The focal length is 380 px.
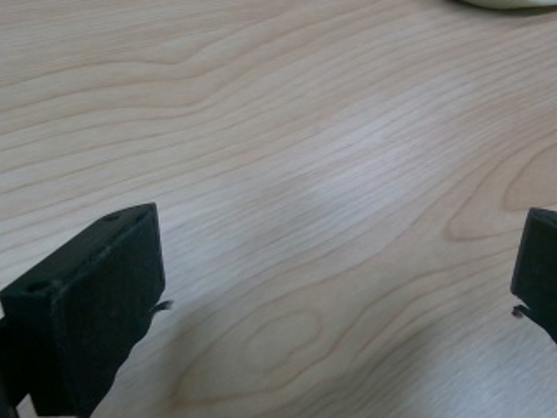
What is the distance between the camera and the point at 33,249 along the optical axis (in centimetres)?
11.9

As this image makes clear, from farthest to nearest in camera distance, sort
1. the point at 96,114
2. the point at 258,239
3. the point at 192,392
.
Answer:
the point at 96,114 → the point at 258,239 → the point at 192,392

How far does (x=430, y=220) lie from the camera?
5.13 inches

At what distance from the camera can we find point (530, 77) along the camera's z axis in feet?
0.56

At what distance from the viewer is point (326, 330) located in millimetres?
110

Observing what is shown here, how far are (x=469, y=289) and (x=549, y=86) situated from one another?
11.9 cm

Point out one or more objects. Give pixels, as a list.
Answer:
- sock [523,4]

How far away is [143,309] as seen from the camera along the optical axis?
8.4 cm

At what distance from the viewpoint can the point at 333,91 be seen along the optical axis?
0.16 m

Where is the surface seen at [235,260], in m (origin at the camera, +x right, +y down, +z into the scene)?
(-0.013, 0.016, 0.120)

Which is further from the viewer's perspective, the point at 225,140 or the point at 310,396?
the point at 225,140

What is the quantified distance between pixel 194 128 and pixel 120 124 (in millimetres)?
27

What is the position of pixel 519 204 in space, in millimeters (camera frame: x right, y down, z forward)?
(90, -2, 135)

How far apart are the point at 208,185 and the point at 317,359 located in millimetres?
68

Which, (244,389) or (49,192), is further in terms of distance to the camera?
(49,192)

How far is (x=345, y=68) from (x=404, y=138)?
0.145 feet

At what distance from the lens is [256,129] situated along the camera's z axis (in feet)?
0.48

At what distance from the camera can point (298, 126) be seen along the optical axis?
149 millimetres
